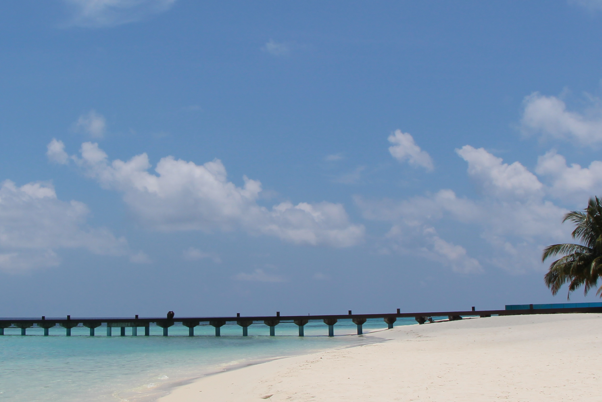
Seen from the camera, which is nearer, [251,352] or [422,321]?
[251,352]

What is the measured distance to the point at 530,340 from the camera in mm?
19855

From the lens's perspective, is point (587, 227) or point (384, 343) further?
point (587, 227)

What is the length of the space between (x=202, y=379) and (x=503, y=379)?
7.80m

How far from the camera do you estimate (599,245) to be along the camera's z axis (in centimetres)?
3532

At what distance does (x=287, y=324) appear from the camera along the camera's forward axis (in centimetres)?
7701

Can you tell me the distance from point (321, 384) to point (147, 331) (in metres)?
43.3

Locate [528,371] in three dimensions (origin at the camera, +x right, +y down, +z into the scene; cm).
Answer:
(331, 248, 1100)

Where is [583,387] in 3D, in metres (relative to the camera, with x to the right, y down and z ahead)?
(3.26, 2.15, 8.77)

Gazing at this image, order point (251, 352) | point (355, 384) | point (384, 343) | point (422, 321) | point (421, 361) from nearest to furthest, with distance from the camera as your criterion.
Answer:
point (355, 384)
point (421, 361)
point (384, 343)
point (251, 352)
point (422, 321)

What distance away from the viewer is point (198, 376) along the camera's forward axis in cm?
1702

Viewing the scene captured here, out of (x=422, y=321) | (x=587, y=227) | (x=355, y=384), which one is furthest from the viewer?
(x=422, y=321)

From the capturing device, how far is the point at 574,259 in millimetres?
36322

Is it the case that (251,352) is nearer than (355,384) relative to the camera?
No

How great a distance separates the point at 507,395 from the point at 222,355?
20.1 metres

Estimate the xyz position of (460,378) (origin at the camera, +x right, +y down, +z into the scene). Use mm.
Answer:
(2233, 2504, 10562)

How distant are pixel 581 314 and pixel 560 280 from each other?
73.5 inches

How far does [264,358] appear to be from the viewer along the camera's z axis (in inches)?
945

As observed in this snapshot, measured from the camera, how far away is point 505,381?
9.89m

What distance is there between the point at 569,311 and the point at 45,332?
127 ft

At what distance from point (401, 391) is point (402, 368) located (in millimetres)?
3361

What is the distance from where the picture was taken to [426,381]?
10.4 m

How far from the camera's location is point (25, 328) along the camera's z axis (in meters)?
54.5
